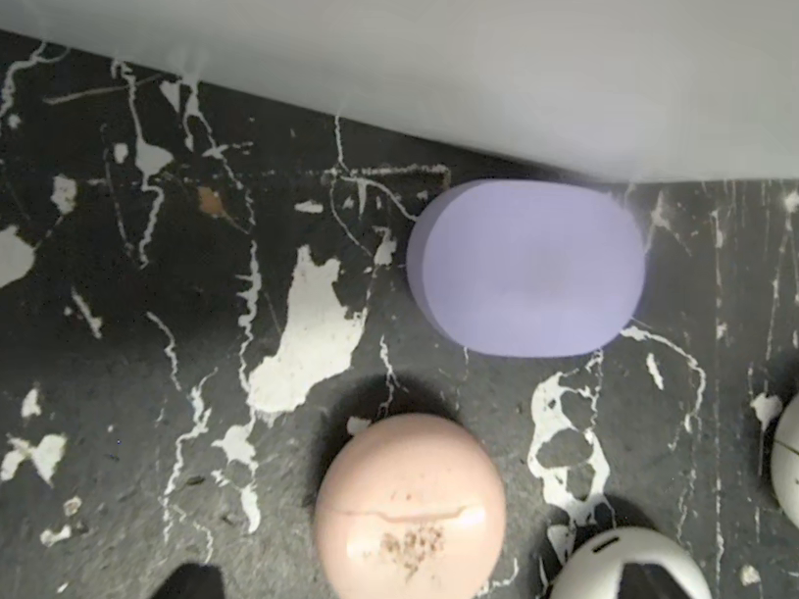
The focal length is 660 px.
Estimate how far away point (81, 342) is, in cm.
15.8
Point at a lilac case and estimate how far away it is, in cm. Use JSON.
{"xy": [522, 251], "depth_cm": 15.7}
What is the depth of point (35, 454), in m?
0.157
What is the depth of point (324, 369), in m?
0.173
